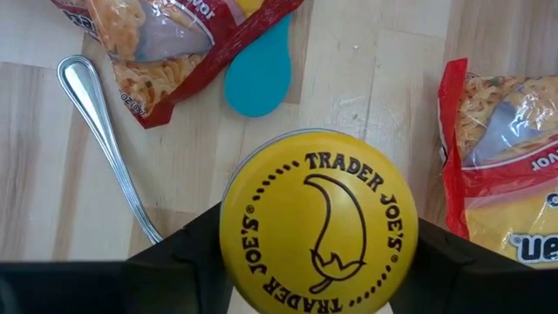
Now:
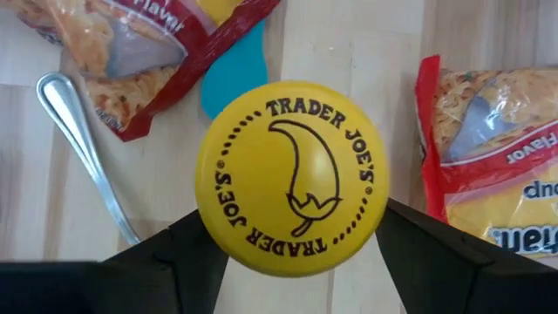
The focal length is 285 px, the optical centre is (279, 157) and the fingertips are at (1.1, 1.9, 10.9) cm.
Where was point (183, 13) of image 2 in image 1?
[214, 1]
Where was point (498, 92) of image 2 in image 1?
[525, 99]
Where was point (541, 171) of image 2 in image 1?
out of view
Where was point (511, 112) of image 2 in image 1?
[537, 119]
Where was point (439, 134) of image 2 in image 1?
[462, 138]
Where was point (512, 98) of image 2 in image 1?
[539, 105]
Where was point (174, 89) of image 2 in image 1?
[198, 78]
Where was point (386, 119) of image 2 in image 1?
[407, 119]
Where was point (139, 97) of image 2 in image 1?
[165, 83]
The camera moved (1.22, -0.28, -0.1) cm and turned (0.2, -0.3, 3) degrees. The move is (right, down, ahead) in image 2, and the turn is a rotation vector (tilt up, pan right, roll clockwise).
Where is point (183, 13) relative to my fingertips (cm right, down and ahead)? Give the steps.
Same point in image 1: (214, 1)
Lens distortion: small
Corrected for the turn = (214, 1) rotated by (-0.2, 0.3, -3) degrees = (208, 6)
Disparity in x = 208 − 183 = 25 px
Pixels from centre = 208 − 279 = -71 px
Depth = (focal length × move right − pixels from centre × move ahead) ÷ disparity = (285 × 1.22 − (-71) × (-0.1)) ÷ 25 = (347.7 − 7.1) ÷ 25 = 340.6 ÷ 25 = 13.6 cm
Right of the camera = (x − centre x) × depth ÷ focal length = (183 − 279) × 13.6 ÷ 285 = -4.6 cm
Down from the camera = (y − centre y) × depth ÷ focal length = (13 − 157) × 13.6 ÷ 285 = -6.9 cm
From the fingertips = (right, down, depth) − fingertips = (-4.6, -6.9, 13.6) − (1.1, 1.9, 10.9) = (-5.7, -8.8, 2.7) cm
Between the fingers? no
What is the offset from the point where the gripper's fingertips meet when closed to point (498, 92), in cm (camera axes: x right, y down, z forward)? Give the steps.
Same point in image 1: (525, 99)
Lens distortion: small
Corrected for the turn = (525, 99) rotated by (-0.2, 0.3, -3) degrees = (524, 87)
Disparity in x = 524 − 498 = 26 px
Pixels from centre = 524 − 279 = 245 px
Depth = (focal length × move right − pixels from centre × move ahead) ÷ disparity = (285 × 1.22 − 245 × (-0.1)) ÷ 26 = (347.7 − (-24.5)) ÷ 26 = 372.2 ÷ 26 = 14.3 cm
Right of the camera = (x − centre x) × depth ÷ focal length = (498 − 279) × 14.3 ÷ 285 = 11.0 cm
Down from the camera = (y − centre y) × depth ÷ focal length = (92 − 157) × 14.3 ÷ 285 = -3.3 cm
From the fingertips = (right, down, depth) − fingertips = (11.0, -3.3, 14.3) − (1.1, 1.9, 10.9) = (9.9, -5.2, 3.4) cm
Between the fingers? no
